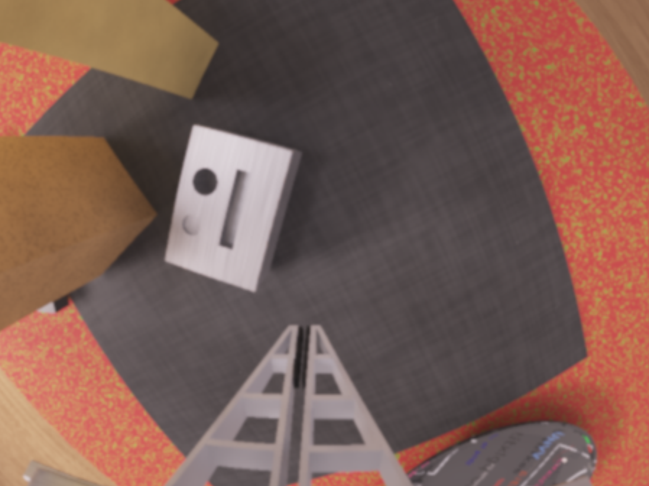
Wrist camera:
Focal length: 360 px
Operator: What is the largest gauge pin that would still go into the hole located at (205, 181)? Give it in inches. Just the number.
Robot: 0.6
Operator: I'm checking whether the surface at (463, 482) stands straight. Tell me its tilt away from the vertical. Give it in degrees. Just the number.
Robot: 90
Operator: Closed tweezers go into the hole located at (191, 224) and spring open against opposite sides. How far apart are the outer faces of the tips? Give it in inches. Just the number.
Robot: 0.5
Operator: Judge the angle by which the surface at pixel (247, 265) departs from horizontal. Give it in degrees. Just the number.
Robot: 0
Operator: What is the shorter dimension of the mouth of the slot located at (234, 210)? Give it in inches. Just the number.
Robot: 0.3
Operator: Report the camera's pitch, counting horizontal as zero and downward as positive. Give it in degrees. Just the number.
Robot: 76
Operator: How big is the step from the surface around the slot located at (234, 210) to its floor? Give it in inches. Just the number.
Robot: 0.4
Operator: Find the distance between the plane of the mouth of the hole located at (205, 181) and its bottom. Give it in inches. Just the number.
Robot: 0.8
